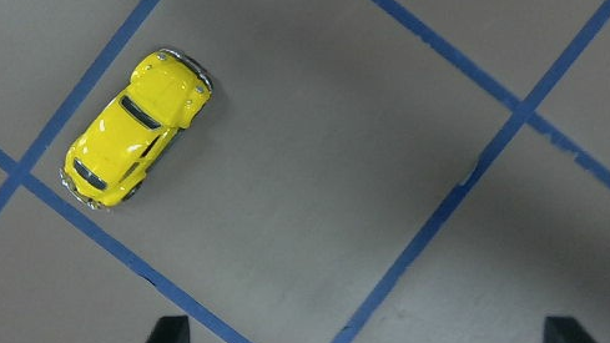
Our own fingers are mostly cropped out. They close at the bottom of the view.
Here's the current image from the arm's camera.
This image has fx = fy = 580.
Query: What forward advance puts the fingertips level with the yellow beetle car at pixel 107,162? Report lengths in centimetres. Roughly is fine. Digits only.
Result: 19
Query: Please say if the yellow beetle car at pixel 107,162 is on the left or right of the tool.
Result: left
